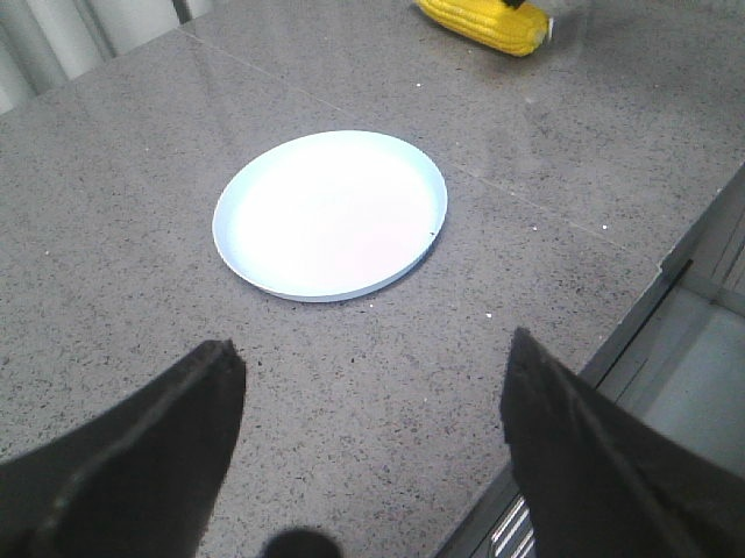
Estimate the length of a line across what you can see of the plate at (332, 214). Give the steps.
Physical span ≈ 18.1 cm
Edge pixels: (213, 236), (446, 197)
Apparent span = √((446 - 213)² + (236 - 197)²) = 236 px
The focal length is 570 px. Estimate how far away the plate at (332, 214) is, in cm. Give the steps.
Depth = focal length · physical span / apparent span = 570 · 18.1 / 236 = 43.7 cm
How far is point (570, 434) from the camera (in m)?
0.088
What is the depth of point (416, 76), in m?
0.585
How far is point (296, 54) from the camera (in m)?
0.649
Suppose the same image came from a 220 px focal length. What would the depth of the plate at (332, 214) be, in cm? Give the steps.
Depth = focal length · physical span / apparent span = 220 · 18.1 / 236 = 16.9 cm
